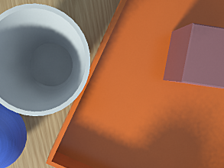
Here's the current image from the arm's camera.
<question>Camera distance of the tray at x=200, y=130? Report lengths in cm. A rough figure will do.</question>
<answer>29 cm</answer>
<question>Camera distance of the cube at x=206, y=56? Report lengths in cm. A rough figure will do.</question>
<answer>23 cm</answer>
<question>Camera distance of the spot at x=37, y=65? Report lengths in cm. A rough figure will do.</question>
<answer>26 cm</answer>
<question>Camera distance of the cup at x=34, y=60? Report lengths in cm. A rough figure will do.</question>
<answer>26 cm</answer>
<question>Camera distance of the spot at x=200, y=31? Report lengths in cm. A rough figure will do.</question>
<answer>23 cm</answer>
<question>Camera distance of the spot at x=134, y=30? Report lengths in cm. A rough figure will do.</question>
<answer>27 cm</answer>
